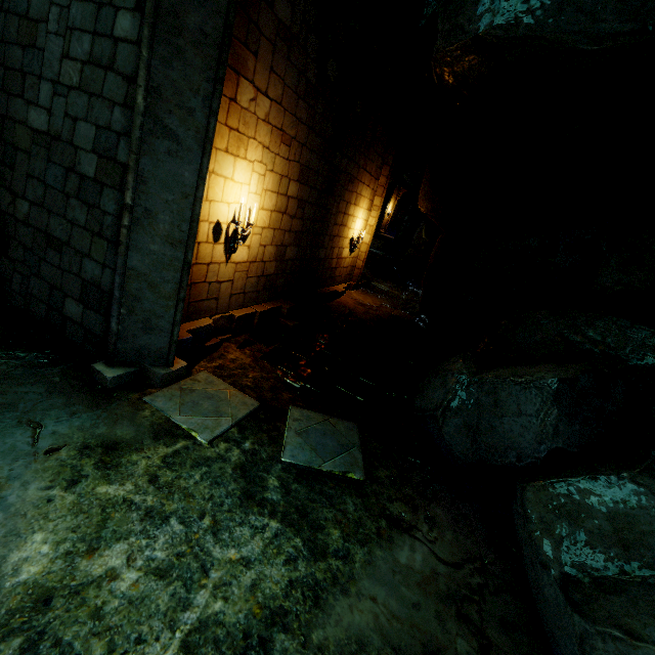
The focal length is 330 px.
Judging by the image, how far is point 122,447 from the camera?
345 centimetres

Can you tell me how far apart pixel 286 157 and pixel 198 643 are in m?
6.66

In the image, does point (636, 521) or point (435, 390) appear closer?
point (636, 521)

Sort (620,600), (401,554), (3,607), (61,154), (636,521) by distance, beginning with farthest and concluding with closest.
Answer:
1. (61,154)
2. (401,554)
3. (636,521)
4. (620,600)
5. (3,607)

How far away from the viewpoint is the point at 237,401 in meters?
4.72

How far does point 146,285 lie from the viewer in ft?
13.5

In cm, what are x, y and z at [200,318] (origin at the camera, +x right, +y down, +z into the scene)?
(-220, -15, 565)

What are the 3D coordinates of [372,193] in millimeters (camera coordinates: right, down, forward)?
(1522, -4566, 11195)

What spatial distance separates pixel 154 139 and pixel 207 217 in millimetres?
1409

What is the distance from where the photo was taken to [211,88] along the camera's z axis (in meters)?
3.63

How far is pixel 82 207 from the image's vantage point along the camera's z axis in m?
4.43

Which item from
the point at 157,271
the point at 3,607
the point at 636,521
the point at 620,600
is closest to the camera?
the point at 3,607

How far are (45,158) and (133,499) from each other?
4.77m

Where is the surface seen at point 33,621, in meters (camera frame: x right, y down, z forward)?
(-1.89, 1.89, 2.10)

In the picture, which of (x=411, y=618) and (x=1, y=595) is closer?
(x=1, y=595)

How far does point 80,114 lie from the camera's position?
425cm

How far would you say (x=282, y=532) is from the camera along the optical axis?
3.25 metres

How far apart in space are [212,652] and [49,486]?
1.94 m

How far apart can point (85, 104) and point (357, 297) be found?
9.22 meters

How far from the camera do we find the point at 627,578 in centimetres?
285

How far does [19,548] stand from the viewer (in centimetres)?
242

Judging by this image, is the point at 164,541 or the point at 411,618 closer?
the point at 164,541

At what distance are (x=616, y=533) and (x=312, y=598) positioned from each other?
2832 mm
